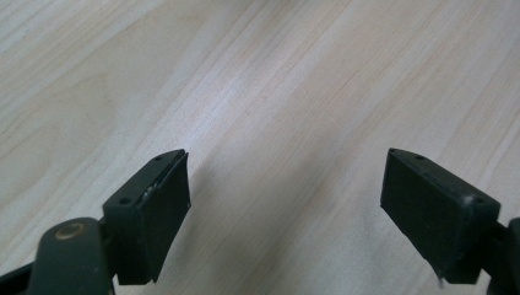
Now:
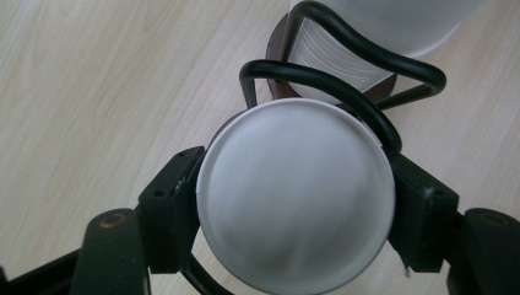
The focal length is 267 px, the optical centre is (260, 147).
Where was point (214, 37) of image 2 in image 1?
out of view
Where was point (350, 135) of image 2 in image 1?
moved
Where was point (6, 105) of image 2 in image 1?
out of view
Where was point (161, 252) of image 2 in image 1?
on the gripper
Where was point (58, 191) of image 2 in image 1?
out of view
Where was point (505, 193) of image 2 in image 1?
out of view
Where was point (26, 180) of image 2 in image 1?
out of view
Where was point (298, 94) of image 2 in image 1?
out of view
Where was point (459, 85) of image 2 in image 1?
out of view
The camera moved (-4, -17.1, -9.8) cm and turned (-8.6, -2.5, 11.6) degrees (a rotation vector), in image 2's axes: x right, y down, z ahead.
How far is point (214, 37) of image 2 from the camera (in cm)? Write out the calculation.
Same point in image 1: out of view, so can't triangulate
Estimated depth ~ 22.4 cm
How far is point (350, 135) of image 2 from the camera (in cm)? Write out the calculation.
Same point in image 1: it moved, so can't triangulate
Estimated depth ~ 7.6 cm
